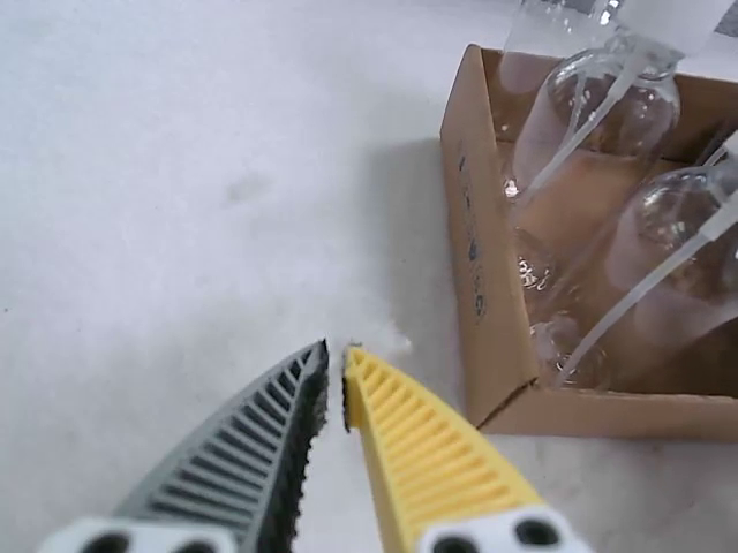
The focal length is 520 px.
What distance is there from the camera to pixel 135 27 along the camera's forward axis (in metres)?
0.31

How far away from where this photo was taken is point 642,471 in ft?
0.62

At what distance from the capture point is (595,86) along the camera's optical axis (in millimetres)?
159

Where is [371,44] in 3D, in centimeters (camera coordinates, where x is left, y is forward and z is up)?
(-0.2, 33.5, 15.0)

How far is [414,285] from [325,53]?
0.18 metres

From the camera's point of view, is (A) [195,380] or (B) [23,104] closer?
(A) [195,380]

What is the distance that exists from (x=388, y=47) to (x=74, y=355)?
25.9 cm

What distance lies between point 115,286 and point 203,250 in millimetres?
37

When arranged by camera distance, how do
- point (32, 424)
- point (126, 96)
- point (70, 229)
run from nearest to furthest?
1. point (32, 424)
2. point (70, 229)
3. point (126, 96)

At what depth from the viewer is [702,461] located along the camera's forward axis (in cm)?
19.3

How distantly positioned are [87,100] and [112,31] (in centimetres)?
6.7

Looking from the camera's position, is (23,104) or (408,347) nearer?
(408,347)

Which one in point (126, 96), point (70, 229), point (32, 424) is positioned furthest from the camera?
point (126, 96)

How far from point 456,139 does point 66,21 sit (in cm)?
24.4

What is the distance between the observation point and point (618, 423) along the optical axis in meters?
0.18

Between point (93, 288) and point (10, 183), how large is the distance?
0.07 metres

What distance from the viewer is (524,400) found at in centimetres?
15.4

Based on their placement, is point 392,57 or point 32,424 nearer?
point 32,424

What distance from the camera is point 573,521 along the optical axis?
0.575 feet

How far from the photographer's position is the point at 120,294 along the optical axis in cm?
20.4

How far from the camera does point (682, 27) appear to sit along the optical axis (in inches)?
5.29

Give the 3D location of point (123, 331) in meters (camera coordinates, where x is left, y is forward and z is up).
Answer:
(0.092, 0.195, -0.020)

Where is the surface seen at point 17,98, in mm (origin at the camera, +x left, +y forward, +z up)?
(178, 263, 91)
